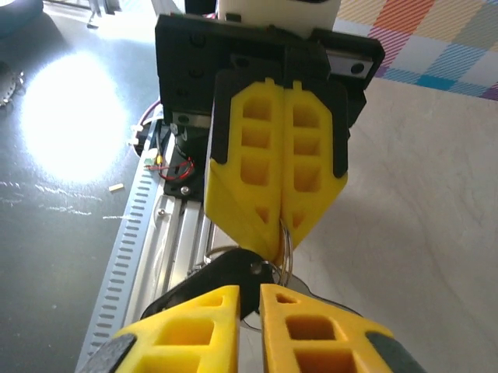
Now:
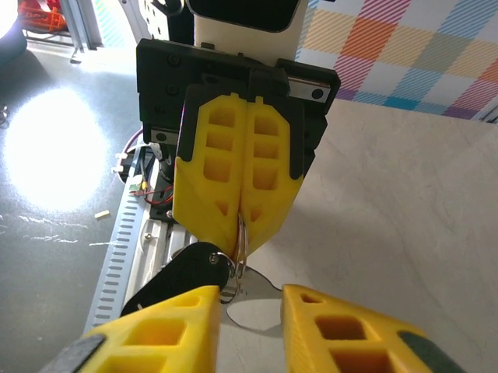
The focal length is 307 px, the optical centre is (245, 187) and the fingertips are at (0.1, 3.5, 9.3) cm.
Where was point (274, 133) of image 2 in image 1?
[315, 125]
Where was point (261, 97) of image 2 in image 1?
[299, 82]
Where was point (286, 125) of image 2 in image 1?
[328, 115]
